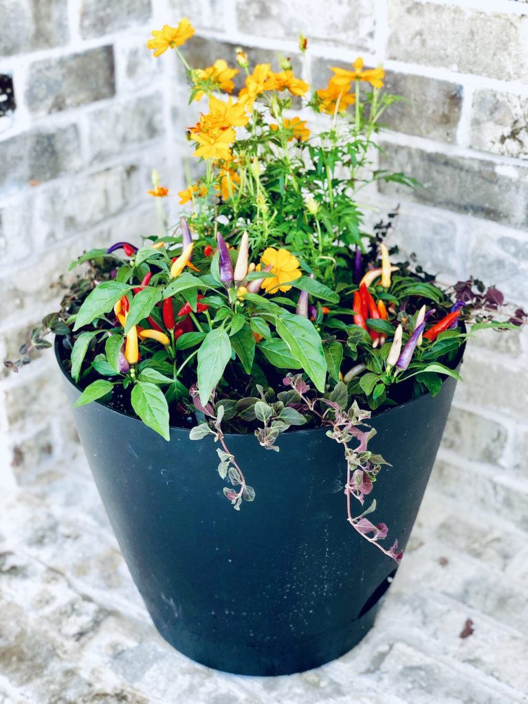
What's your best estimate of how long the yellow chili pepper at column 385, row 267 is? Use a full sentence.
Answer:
Lengthwise, the yellow chili pepper at column 385, row 267 comes in at around 42 mm.
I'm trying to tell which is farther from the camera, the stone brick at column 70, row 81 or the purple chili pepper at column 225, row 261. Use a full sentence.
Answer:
Comparing how far the stone brick at column 70, row 81 and the purple chili pepper at column 225, row 261 are from the camera, the farther is the stone brick.
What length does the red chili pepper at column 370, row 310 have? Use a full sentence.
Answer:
At its longest, the red chili pepper at column 370, row 310 measures roughly 54 mm.
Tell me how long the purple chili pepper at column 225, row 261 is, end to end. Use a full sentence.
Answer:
The estimate for the length of the purple chili pepper at column 225, row 261 is 47 mm.
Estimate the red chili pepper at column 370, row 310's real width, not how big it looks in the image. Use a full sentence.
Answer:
The red chili pepper at column 370, row 310 is roughly 13 mm across.
